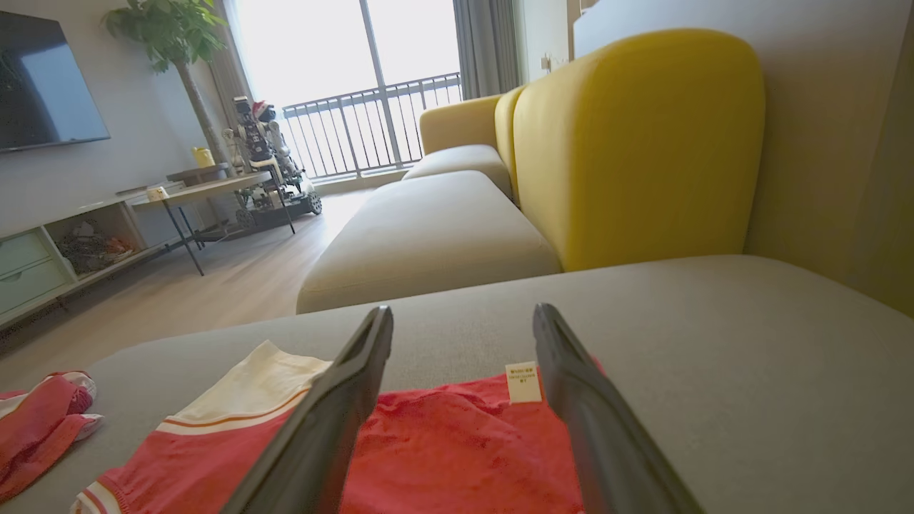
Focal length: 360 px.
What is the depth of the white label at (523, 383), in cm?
31.4
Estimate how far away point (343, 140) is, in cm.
364.8
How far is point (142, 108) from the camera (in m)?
2.426
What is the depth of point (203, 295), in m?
1.703
